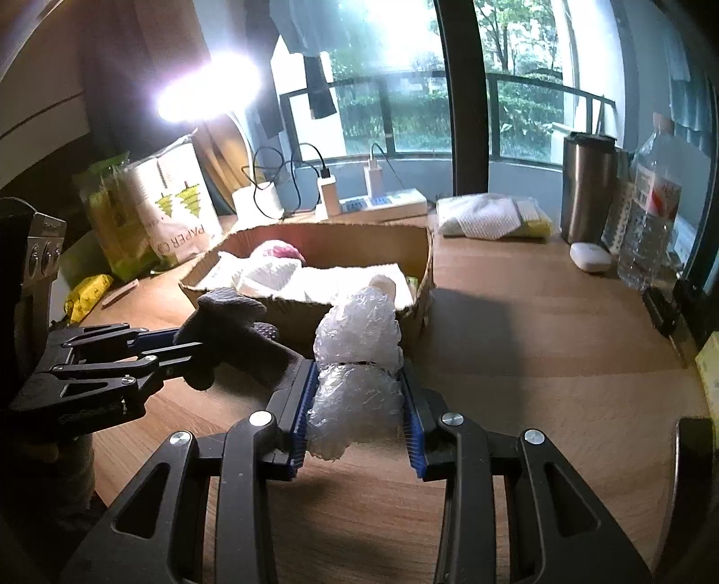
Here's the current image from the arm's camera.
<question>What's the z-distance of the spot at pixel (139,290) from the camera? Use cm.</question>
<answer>~39.9 cm</answer>
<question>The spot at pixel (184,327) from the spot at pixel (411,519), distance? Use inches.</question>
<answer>~7.4 in</answer>
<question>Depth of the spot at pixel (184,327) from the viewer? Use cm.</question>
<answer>~15.1 cm</answer>
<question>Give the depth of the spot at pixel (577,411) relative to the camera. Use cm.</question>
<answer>~14.9 cm</answer>
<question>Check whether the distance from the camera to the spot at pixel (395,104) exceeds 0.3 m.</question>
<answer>yes</answer>
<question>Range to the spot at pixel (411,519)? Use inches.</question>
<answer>~5.0 in</answer>
